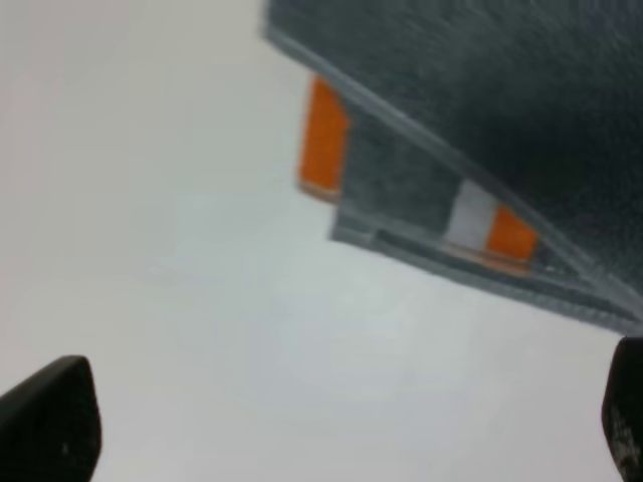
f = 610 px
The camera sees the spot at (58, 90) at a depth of 24.8 cm.
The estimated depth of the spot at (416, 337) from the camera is 22.0 cm.
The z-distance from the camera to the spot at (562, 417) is 20.8 cm.
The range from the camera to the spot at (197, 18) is 22.1 cm.
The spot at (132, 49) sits 23.2 cm from the camera.
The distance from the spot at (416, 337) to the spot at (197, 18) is 13.9 cm.
